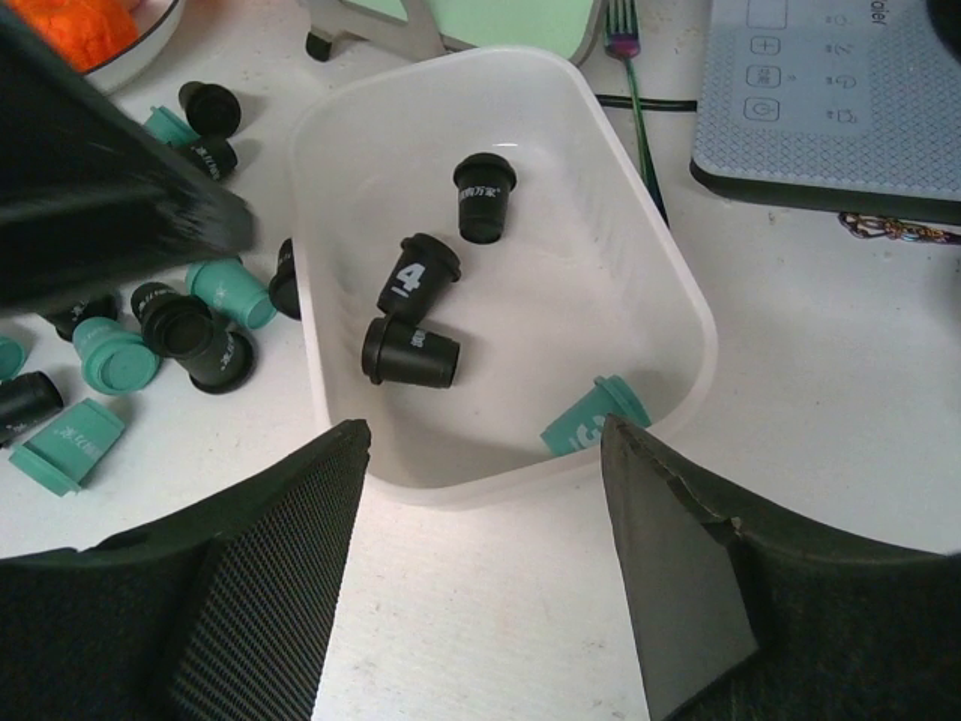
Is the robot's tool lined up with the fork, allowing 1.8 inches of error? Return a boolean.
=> False
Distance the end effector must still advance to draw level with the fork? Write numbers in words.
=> Fourteen inches.
